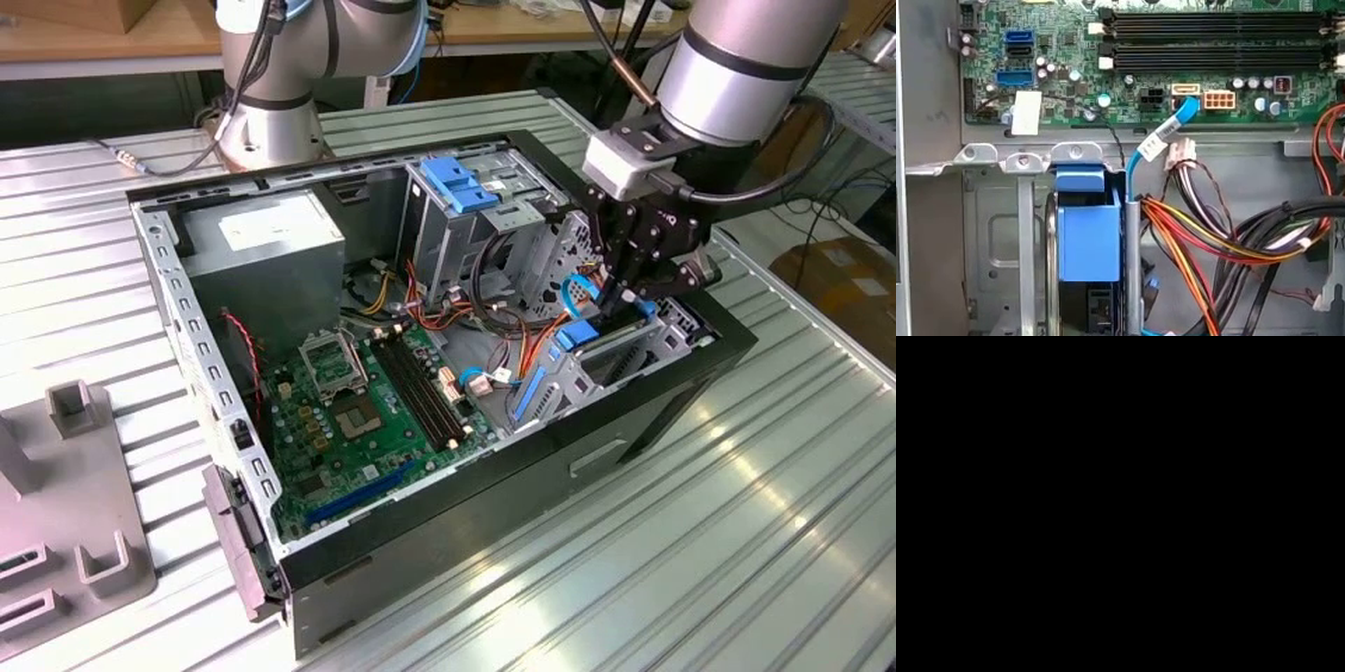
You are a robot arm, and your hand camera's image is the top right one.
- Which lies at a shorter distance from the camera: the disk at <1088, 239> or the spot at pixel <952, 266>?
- The disk at <1088, 239>
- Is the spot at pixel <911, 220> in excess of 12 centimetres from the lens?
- Yes
